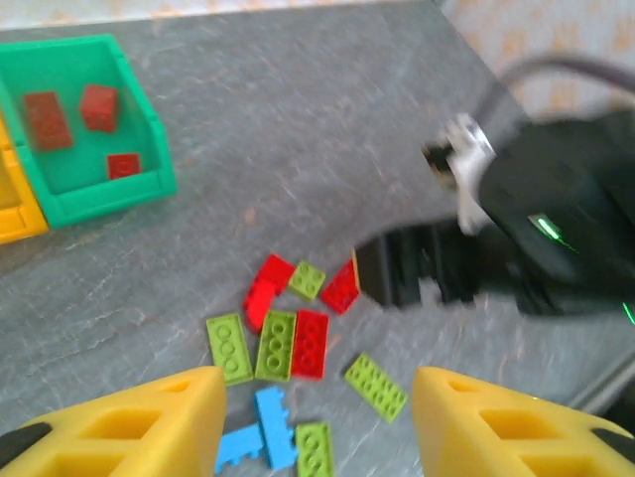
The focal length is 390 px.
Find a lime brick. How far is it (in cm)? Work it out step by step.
Pixel: (384, 395)
Opposite edges: (353, 363), (400, 410)
Apparent size = sqrt((400 - 353)^2 + (410 - 363)^2) = 66 px
Actual size: about 6.6 cm
Depth = focal length * actual size / apparent size = 390 * 6.6 / 66 = 39.0 cm
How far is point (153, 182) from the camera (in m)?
0.39
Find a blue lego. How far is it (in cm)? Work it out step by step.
Pixel: (276, 434)
Opposite edges: (261, 431), (286, 425)
Apparent size = sqrt((286 - 261)^2 + (431 - 425)^2) = 26 px
Actual size: about 2.2 cm
Depth = focal length * actual size / apparent size = 390 * 2.2 / 26 = 33.0 cm
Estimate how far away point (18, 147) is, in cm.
32.8
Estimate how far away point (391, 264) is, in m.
0.29
